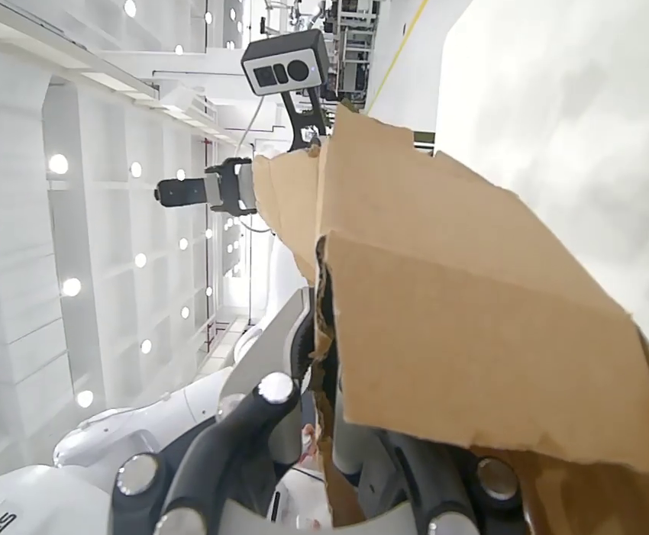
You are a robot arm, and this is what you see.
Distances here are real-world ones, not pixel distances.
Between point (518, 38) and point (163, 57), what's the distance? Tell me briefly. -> Straight-line distance, point (518, 38) to point (163, 57): 559.9 centimetres.
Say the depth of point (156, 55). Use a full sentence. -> The range from the camera to point (156, 55) is 479.6 centimetres.
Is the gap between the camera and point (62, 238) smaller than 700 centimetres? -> Yes
